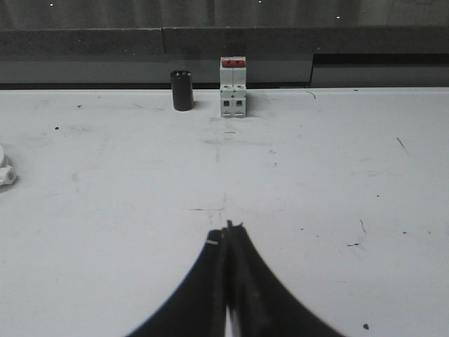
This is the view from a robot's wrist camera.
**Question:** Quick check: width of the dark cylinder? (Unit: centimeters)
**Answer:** 2.7 cm.

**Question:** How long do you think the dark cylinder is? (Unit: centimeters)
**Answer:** 5.5 cm.

